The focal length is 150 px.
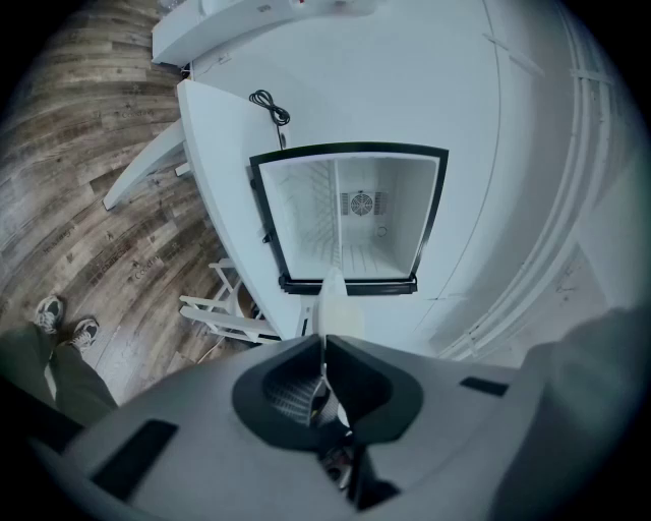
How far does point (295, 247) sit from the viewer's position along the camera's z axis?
560 millimetres

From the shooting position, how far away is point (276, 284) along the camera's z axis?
1.675 feet

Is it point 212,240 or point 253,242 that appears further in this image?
point 212,240

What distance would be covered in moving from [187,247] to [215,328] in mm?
579

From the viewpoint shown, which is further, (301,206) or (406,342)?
(406,342)

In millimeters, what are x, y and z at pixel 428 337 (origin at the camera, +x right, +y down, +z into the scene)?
(1901, 1406, 2308)

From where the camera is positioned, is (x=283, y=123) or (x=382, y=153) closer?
(x=382, y=153)

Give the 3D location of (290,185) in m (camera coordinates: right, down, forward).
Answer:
(-0.116, -0.256, 0.489)

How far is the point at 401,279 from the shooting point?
50.1 centimetres

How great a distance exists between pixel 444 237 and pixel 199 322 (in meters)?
1.96

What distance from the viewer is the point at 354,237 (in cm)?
65.4

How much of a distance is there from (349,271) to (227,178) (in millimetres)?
449

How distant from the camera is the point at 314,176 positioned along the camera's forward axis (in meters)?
0.50

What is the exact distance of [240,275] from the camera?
1.186 ft

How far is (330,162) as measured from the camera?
0.47 meters

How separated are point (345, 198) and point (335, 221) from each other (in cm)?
10.0

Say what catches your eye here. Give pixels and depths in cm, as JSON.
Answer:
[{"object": "small white fridge", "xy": [351, 218], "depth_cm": 59.7}]

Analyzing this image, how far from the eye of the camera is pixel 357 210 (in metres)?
0.56
